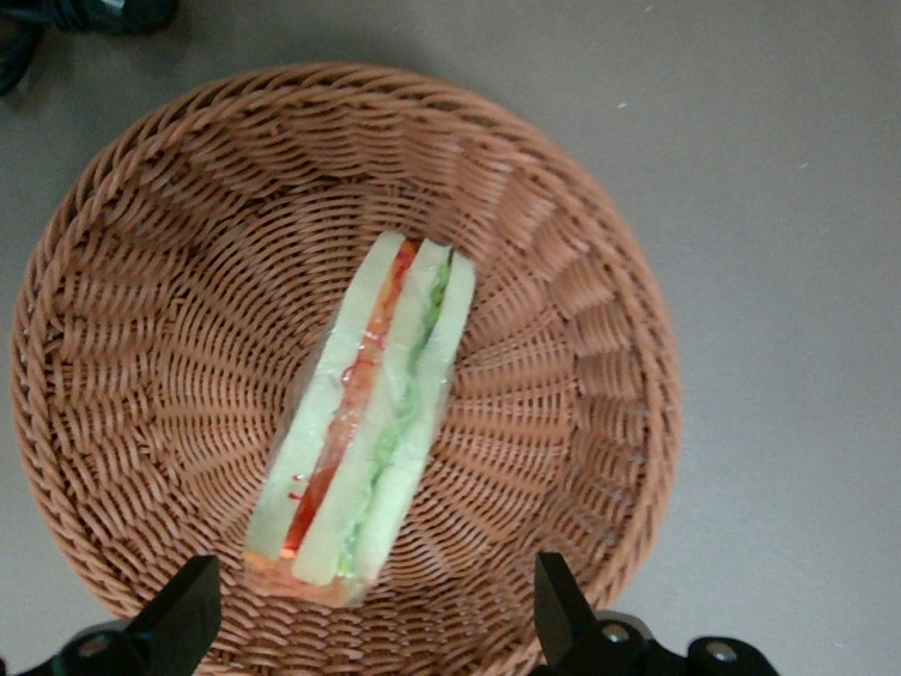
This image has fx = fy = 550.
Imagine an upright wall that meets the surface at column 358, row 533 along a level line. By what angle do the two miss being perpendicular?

about 31°

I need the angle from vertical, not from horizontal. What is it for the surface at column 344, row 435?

about 47°

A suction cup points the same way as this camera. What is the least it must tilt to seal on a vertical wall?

about 80°

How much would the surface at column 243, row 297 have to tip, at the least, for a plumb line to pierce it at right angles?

about 5°

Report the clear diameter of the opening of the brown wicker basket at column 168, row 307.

about 26 centimeters

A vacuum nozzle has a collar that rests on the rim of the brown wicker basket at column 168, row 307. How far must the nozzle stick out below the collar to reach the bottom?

about 5 centimeters

